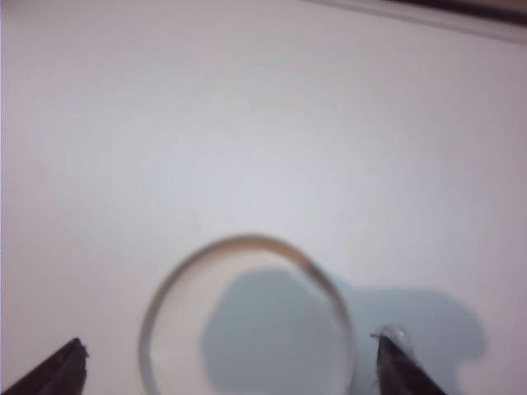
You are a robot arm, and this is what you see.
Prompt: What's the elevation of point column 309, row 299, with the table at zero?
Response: 0.084 m

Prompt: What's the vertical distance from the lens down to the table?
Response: 0.186 m

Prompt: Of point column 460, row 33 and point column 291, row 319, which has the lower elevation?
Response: point column 460, row 33

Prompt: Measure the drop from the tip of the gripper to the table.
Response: 0.084 m

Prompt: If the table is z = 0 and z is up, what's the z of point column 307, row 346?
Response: 0.084 m

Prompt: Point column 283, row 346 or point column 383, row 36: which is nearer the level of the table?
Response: point column 383, row 36

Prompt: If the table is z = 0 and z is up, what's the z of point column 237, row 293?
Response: 0.083 m

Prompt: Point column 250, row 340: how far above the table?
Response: 0.084 m

